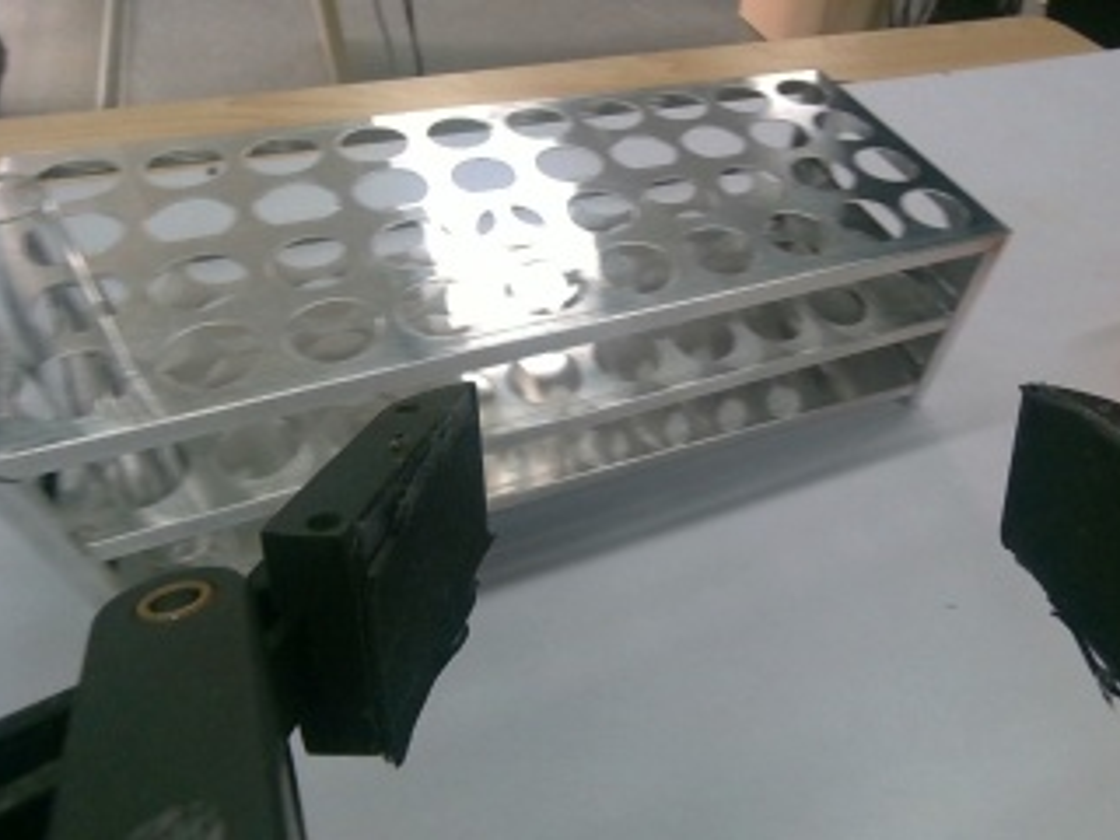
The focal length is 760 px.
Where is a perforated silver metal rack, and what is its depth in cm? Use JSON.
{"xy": [687, 260], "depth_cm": 18.9}
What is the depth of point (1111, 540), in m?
0.082
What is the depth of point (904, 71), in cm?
49.6
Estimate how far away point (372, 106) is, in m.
0.400
